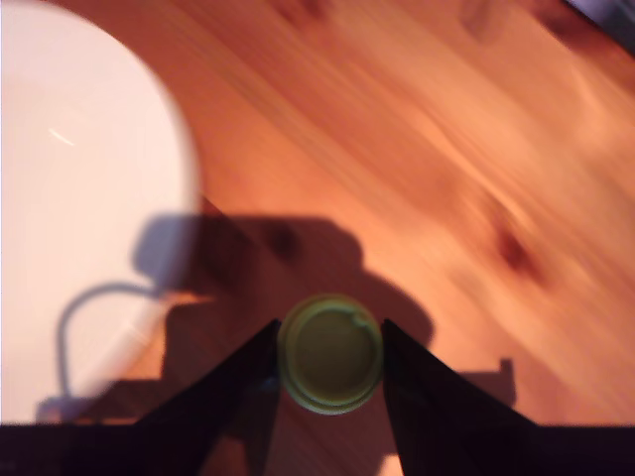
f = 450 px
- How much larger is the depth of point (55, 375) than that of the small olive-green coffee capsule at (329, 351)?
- around 6.2 cm
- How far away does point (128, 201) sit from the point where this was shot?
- around 19.1 cm
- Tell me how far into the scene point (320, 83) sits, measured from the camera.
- around 22.6 cm
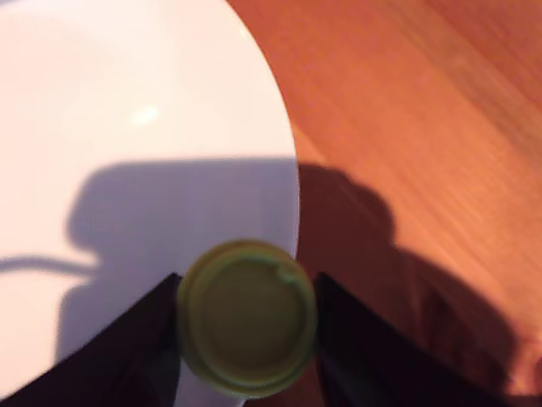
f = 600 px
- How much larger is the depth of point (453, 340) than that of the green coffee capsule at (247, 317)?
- around 5.4 cm
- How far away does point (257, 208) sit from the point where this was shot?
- around 16.6 cm
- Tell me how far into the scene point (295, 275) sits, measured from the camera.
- around 11.9 cm
